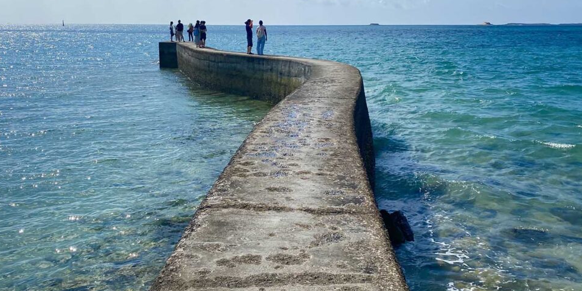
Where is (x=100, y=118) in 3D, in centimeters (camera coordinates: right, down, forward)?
(-468, -67, 1286)

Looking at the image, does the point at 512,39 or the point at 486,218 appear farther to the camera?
the point at 512,39

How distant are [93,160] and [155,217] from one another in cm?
313

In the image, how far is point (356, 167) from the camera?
473 centimetres

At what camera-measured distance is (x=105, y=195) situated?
6.90m

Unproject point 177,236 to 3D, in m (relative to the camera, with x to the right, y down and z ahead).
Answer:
(-1.21, 0.97, 5.60)

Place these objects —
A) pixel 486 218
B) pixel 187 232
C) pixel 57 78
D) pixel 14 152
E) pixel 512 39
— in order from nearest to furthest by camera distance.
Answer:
pixel 187 232
pixel 486 218
pixel 14 152
pixel 57 78
pixel 512 39

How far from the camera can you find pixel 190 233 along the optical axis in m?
3.39

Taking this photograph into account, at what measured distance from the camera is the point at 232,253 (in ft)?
10.2

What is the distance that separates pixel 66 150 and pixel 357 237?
24.6 feet

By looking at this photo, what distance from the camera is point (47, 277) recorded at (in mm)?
4744

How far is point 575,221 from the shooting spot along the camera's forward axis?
6189mm

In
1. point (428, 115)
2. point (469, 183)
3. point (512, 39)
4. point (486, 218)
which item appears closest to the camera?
point (486, 218)

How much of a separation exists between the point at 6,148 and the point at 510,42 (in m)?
57.5

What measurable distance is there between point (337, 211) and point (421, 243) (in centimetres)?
218

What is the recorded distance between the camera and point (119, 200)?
6713 mm

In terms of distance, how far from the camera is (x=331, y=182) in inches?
170

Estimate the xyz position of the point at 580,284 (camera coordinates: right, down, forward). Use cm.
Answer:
(261, 125, 474)

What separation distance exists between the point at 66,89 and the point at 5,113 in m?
5.72

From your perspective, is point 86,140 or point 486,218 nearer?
point 486,218

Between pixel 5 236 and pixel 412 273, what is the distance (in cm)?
427

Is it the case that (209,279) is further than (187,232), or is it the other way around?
(187,232)

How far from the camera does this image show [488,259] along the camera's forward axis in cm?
518
